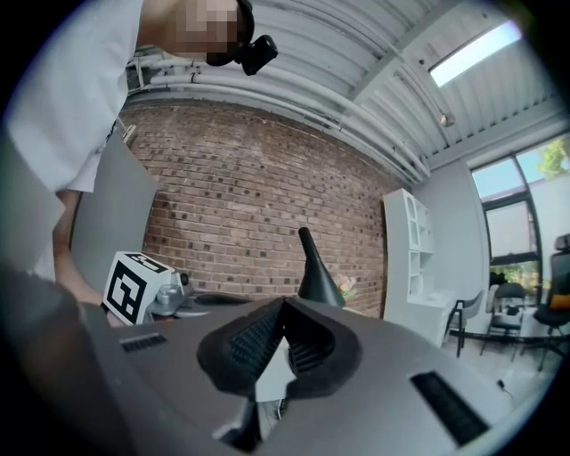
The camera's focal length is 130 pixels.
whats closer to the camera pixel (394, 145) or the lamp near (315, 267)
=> That's the lamp near (315, 267).
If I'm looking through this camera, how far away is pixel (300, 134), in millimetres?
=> 1197 millimetres, roughly.
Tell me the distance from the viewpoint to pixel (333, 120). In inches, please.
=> 48.2 inches or so.
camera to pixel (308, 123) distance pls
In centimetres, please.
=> Roughly 127.5 centimetres from the viewpoint.
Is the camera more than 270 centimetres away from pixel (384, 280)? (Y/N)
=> N
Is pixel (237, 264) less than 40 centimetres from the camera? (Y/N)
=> N
